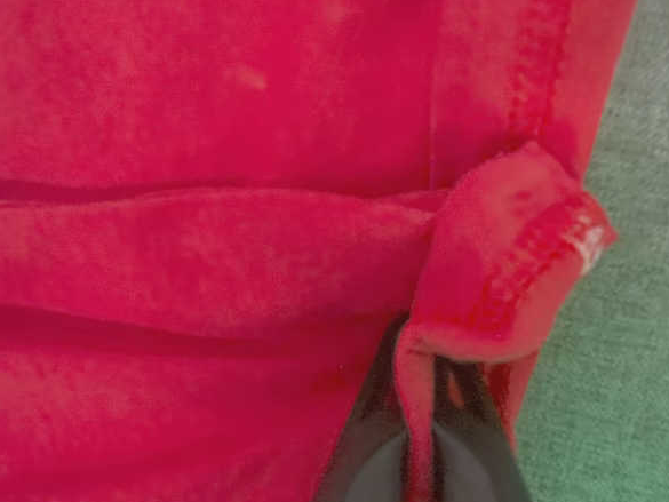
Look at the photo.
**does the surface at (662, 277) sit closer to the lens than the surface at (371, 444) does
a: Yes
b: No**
b

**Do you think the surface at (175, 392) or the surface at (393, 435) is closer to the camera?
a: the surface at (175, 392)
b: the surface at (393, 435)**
b

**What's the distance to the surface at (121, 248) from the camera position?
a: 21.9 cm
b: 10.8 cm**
b

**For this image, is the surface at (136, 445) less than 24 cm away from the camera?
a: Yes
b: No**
a

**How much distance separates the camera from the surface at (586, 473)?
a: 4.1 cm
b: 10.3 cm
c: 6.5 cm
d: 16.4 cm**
b

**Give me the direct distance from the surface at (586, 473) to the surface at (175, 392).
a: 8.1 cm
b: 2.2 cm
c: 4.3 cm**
a

